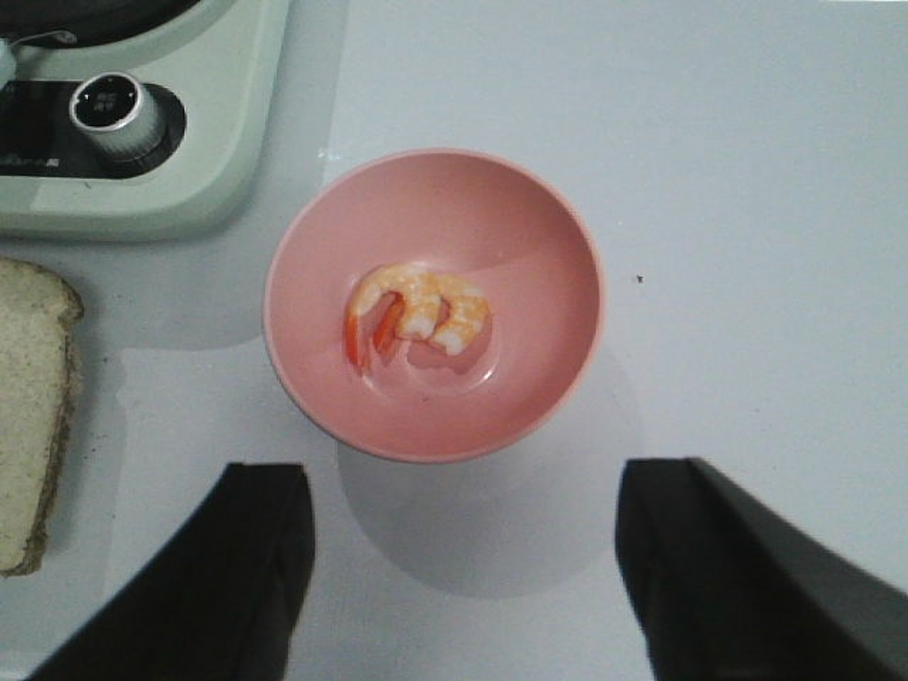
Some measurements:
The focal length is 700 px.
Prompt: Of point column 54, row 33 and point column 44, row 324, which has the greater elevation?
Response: point column 54, row 33

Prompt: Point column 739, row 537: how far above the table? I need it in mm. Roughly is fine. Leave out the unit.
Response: 214

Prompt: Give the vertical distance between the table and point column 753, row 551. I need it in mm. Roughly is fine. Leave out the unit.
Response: 217

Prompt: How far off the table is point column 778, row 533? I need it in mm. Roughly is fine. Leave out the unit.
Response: 217

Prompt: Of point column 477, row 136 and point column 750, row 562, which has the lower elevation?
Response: point column 477, row 136

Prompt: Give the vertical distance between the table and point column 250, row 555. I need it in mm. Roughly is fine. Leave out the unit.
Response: 217

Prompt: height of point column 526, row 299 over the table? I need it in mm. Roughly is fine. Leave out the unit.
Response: 19

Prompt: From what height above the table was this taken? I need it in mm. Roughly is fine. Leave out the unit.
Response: 308

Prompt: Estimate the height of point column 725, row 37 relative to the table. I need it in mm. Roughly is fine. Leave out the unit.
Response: 0

